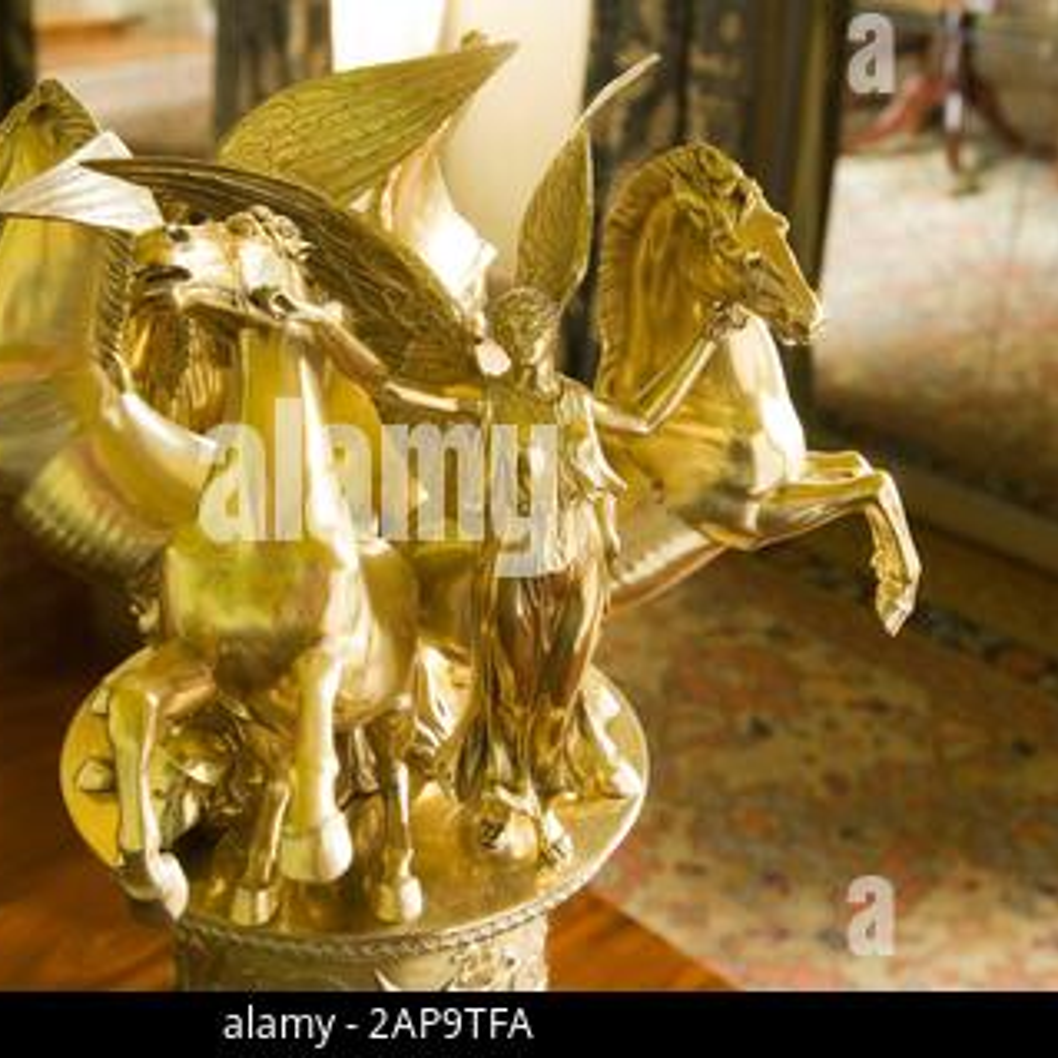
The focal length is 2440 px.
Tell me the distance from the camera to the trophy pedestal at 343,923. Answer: The estimated depth of the trophy pedestal at 343,923 from the camera is 1.29 m.
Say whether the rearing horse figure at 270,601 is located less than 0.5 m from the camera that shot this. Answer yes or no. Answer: no
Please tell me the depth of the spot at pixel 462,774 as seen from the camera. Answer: The spot at pixel 462,774 lies at roughly 1.32 m from the camera.
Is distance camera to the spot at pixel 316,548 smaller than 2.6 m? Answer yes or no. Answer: yes
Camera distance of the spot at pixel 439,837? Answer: The estimated depth of the spot at pixel 439,837 from the camera is 1.36 m.
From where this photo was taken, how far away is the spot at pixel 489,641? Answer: The camera is separated from the spot at pixel 489,641 by 1.26 m.
